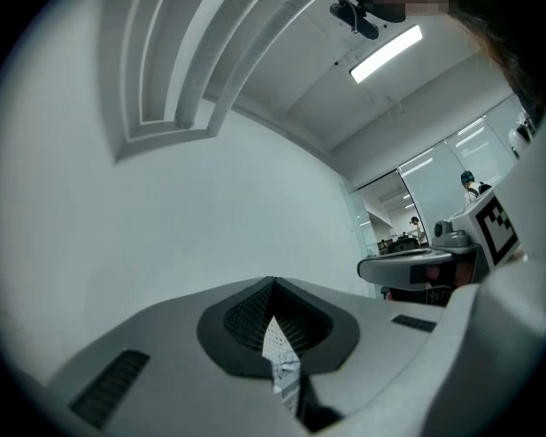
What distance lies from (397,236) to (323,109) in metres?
7.106

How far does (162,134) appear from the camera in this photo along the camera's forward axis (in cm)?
60.4

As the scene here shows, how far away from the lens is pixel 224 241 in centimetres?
65.7

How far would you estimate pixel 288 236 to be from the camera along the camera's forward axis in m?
0.936

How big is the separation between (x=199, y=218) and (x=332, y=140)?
314.0cm

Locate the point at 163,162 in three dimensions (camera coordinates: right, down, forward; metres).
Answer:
(-0.604, -0.305, 0.577)

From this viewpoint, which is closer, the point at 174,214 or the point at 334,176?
the point at 174,214

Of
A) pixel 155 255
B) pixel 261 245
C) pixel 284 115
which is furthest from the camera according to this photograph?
pixel 284 115

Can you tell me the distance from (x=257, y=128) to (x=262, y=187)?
0.754 metres

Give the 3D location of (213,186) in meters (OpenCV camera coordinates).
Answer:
(-0.343, -0.186, 0.722)

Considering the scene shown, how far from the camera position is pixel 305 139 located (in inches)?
86.91

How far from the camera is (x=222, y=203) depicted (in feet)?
2.364

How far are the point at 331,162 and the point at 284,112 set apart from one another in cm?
151.0

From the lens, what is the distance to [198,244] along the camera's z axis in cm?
57.7

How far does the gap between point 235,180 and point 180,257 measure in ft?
1.809

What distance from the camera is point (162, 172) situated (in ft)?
1.843

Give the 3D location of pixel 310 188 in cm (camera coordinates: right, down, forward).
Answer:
(39.4, -31.4, 136.1)

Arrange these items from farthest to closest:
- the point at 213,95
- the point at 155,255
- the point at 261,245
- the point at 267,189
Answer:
1. the point at 213,95
2. the point at 267,189
3. the point at 261,245
4. the point at 155,255

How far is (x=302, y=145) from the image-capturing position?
84.52 inches

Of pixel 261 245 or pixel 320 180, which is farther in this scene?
pixel 320 180

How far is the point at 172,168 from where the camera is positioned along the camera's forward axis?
23.65 inches

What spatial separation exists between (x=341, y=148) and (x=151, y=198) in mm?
3468

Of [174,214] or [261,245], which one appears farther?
[261,245]
